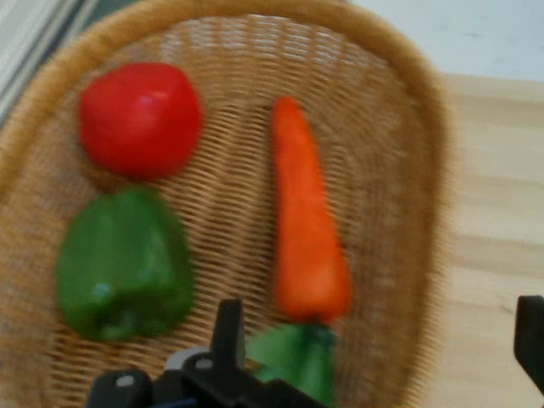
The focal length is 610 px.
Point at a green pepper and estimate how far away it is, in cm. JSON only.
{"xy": [124, 271], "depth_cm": 31.4}
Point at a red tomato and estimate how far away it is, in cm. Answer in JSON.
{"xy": [139, 113], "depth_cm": 36.3}
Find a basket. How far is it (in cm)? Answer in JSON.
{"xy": [252, 42], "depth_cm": 43.8}
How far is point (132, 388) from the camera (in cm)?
11.9
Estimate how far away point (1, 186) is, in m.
0.35
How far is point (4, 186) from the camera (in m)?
0.36
